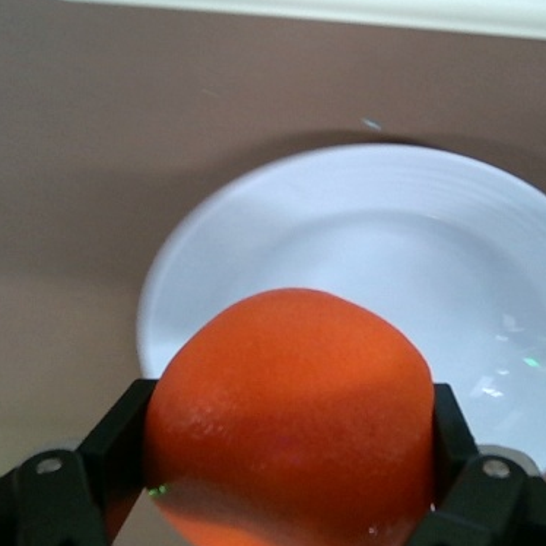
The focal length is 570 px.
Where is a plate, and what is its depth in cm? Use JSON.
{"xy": [425, 235], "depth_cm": 25.3}
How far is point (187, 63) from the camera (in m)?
0.237
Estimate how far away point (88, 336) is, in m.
0.306
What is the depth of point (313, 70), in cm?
23.6
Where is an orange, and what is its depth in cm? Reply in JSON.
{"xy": [288, 428], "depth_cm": 11.7}
